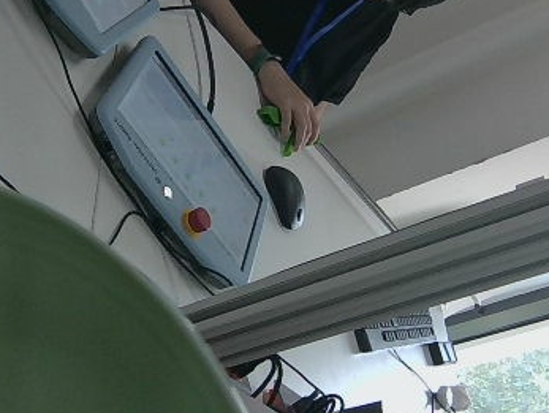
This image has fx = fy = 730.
### Distance from camera to the spot at pixel (219, 73): does it exceed 800 mm?
yes

### Give me the range from the camera to the spot at pixel (204, 366).
186 mm

### Need depth of the spot at pixel (418, 295) from the camera.
501 mm

### Is the spot at pixel (37, 185) at less than 300 mm from the camera?
no

### Is distance camera to the spot at pixel (420, 404) smaller than 4000 mm?
yes

### I'm trying to figure out if the spot at pixel (465, 102) or the spot at pixel (83, 345) is closer to the camera. Which?
the spot at pixel (83, 345)

### how far between the spot at pixel (37, 185) and the spot at pixel (418, 295)
388 mm

